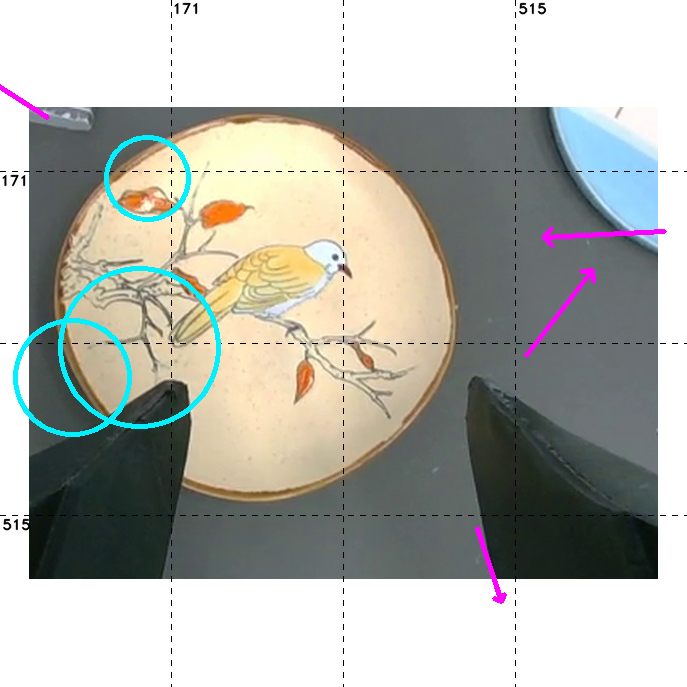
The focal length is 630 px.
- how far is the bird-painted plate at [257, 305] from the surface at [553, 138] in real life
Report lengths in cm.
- 22.6 centimeters.
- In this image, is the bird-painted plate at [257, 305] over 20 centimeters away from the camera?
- Yes.
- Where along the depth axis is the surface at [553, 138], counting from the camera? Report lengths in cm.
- 40.5 centimeters.
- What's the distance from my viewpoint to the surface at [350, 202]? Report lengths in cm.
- 34.9 centimeters.
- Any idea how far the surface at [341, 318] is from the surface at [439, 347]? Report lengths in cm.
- 5.5 centimeters.
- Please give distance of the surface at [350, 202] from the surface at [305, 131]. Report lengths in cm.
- 4.6 centimeters.
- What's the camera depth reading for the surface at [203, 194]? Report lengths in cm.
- 33.8 centimeters.
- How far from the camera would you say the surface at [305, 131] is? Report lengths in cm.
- 34.4 centimeters.
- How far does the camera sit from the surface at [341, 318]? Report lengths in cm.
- 34.0 centimeters.
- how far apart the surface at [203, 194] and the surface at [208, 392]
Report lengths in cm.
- 10.8 centimeters.
